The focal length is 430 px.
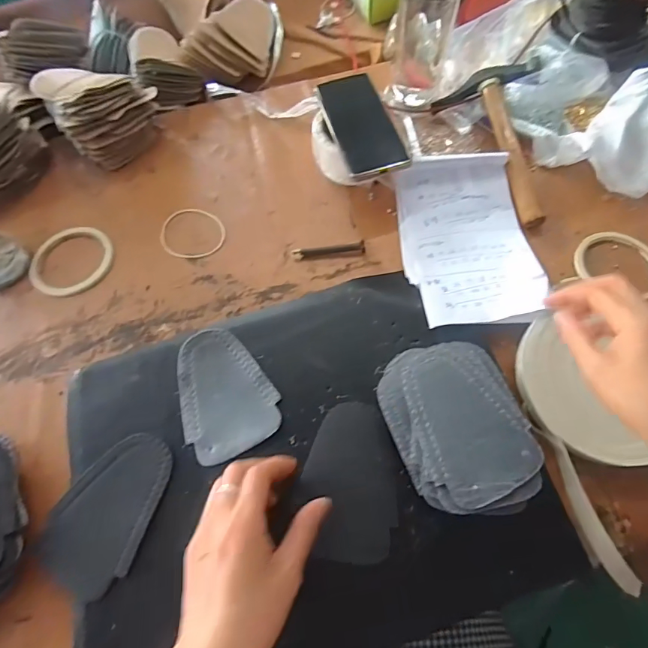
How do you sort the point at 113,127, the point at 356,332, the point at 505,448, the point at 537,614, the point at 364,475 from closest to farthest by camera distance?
1. the point at 505,448
2. the point at 364,475
3. the point at 356,332
4. the point at 537,614
5. the point at 113,127

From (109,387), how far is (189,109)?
0.43 m

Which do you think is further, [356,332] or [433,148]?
[433,148]

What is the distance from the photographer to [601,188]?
19.36 inches

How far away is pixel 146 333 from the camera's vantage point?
1.617 feet

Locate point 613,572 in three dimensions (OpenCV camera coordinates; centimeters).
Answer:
(24.5, 20.9, 36.1)

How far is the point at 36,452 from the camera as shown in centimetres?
45.2

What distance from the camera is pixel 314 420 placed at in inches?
16.33

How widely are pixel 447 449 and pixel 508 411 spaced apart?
0.06 m

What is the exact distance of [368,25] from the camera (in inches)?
28.07

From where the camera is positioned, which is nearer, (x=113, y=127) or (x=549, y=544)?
(x=549, y=544)

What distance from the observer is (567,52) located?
0.51m

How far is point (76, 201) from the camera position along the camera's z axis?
579mm

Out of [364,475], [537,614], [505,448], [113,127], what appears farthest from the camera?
[113,127]

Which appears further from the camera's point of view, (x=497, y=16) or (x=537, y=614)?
(x=497, y=16)

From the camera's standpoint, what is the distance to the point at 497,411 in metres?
0.36

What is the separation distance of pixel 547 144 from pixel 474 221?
15.0cm

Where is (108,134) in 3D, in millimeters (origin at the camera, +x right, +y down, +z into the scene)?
(-273, -242, 553)

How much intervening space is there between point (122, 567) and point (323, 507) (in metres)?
0.18

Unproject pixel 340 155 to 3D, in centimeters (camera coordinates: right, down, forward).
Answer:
(2.1, -20.0, 49.6)

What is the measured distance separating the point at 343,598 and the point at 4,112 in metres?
0.69

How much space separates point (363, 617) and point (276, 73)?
74.6cm

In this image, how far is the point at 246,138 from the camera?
599 mm
